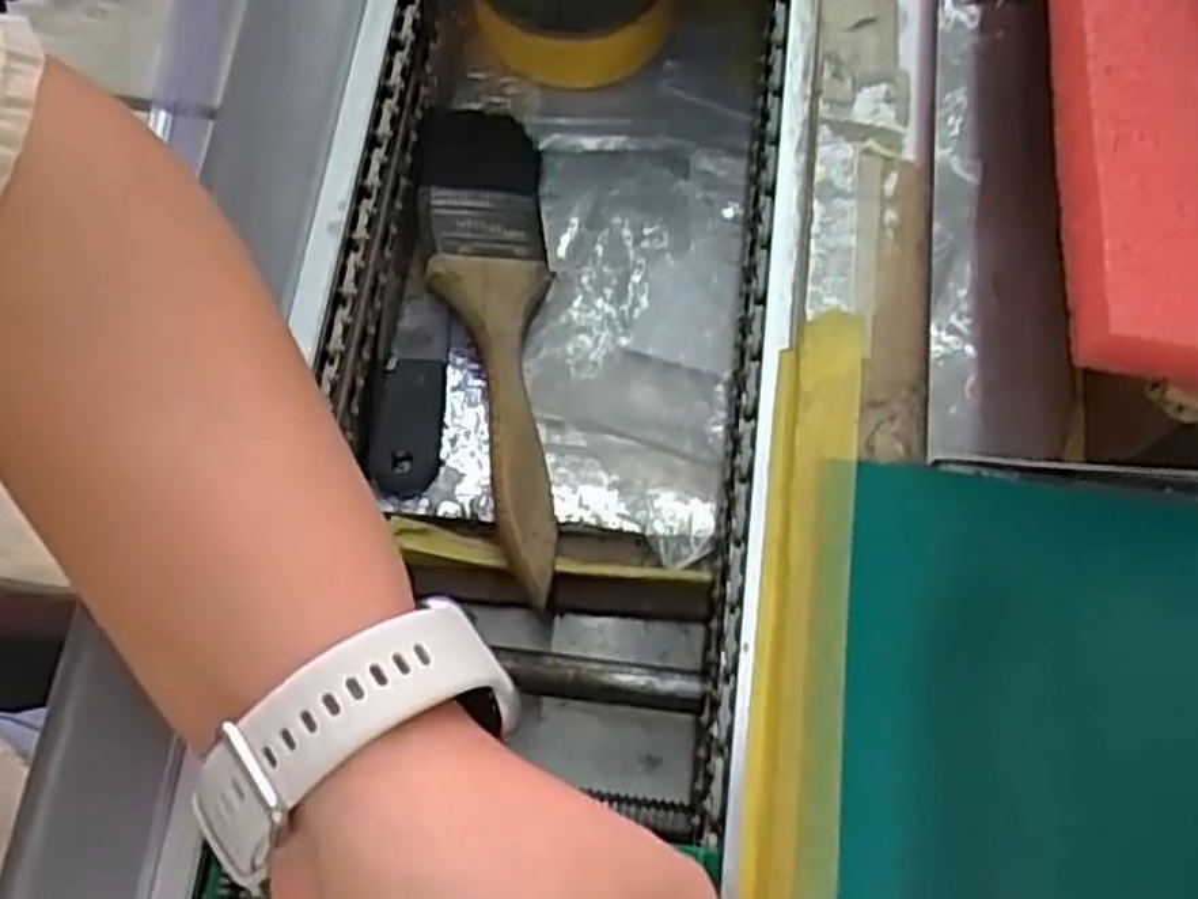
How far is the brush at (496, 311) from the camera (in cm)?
37.7
